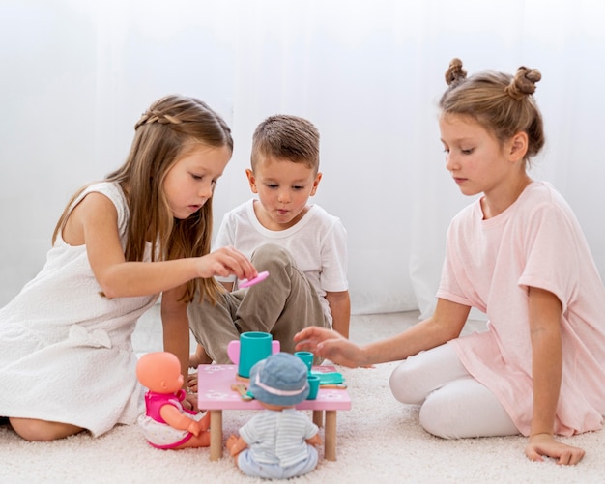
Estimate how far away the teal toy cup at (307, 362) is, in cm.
122.9
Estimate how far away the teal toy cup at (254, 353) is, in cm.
121.1
